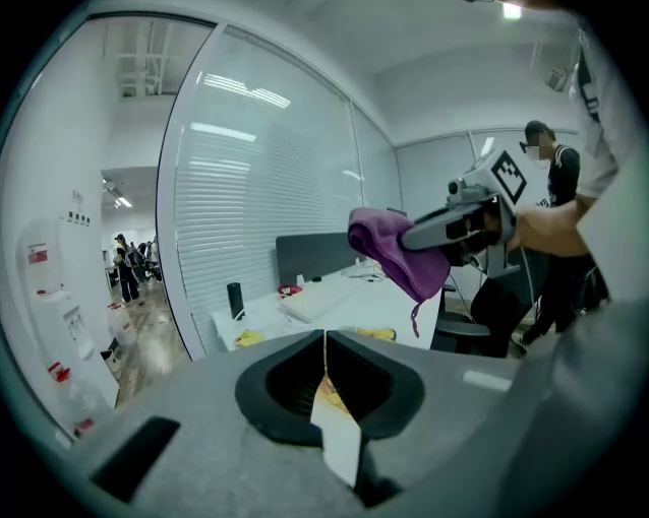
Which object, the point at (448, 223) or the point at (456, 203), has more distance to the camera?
The point at (456, 203).

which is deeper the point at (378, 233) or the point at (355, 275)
The point at (355, 275).

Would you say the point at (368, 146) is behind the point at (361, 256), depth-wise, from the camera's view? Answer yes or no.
Yes.

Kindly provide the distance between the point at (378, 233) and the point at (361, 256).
100.6 cm.

